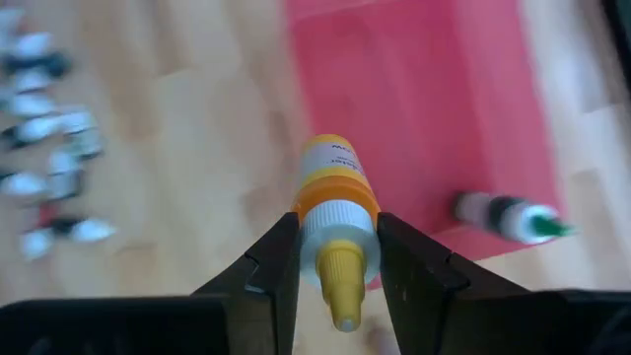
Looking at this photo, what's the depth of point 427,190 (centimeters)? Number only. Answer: 31.4
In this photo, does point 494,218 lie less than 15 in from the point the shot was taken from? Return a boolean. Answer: true
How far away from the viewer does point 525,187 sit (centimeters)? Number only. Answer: 31.9
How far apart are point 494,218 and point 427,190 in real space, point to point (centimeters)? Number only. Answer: 7.3
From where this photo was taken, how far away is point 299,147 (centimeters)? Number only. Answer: 30.6
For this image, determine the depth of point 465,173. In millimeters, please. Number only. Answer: 316
